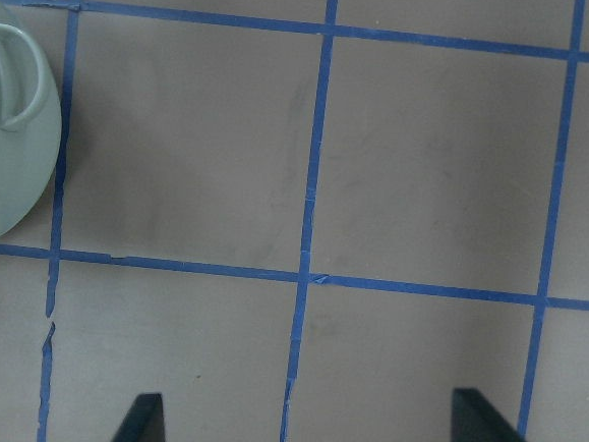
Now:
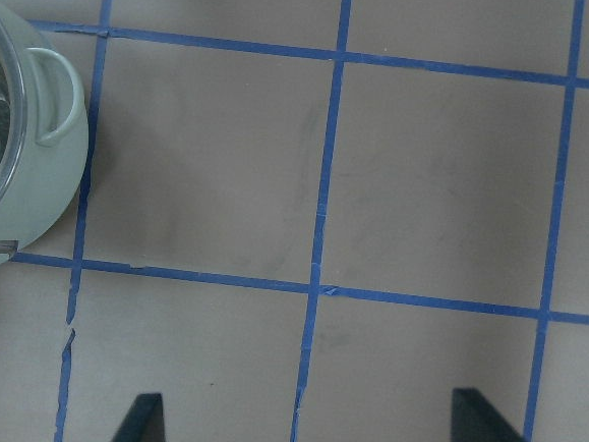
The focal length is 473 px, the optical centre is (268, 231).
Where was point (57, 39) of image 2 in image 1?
[26, 14]
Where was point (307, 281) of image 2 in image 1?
[297, 269]
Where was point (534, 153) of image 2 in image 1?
[534, 132]
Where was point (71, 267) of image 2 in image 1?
[49, 258]
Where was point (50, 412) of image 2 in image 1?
[32, 408]
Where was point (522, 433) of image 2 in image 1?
[518, 424]
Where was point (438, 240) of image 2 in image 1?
[433, 225]
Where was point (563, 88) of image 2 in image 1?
[564, 62]
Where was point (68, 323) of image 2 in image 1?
[48, 316]
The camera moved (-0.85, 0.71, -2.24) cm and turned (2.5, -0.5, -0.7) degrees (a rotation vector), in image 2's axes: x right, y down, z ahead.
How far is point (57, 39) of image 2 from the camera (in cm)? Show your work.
Match in image 1: (26, 14)
Lens distortion: small
Without the rotation = (26, 14) rotated by (-2.5, 0.5, 0.7) degrees = (38, 37)
Shift in x = 38 - 57 = -19 px
Pixels from centre = 38 - 268 = -230 px
Depth = (focal length * move right - pixels from centre * move ahead) / shift = (473 * (-0.85) - (-230) * (-2.24)) / (-19) = (-402.05 - 515.2) / (-19) = -917.25 / (-19) = 48.3 cm
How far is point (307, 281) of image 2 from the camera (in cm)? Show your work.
Match in image 1: (297, 269)
Lens distortion: small
Without the rotation = (297, 269) rotated by (-2.5, 0.5, 0.7) degrees = (301, 290)
Shift in y = 290 - 281 = 9 px, too small to triangulate
Depth ≈ 48.3 cm
